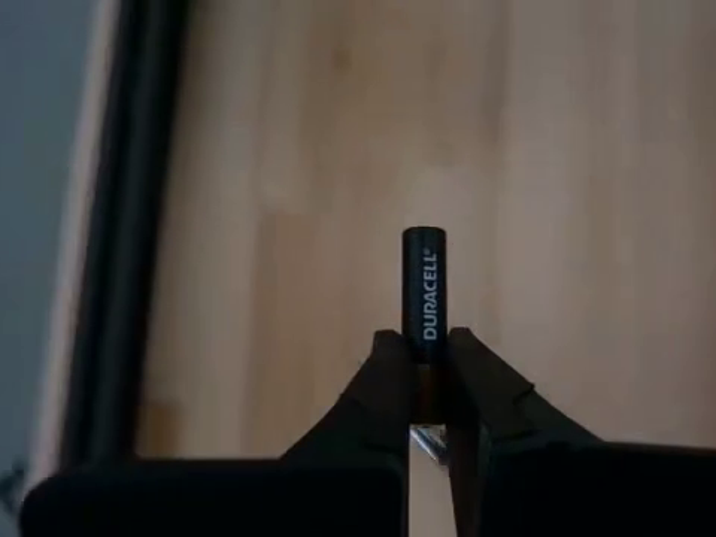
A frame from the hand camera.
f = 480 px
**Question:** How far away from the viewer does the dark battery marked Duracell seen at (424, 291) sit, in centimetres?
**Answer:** 9.7cm.

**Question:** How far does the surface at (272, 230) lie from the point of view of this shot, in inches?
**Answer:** 7.3in.

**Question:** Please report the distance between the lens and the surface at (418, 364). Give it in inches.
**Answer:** 3.6in.

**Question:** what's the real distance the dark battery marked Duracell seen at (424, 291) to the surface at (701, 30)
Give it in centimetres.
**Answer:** 17.1cm.

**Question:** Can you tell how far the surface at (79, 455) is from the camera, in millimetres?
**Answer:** 166mm.

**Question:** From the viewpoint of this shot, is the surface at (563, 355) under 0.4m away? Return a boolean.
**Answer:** True

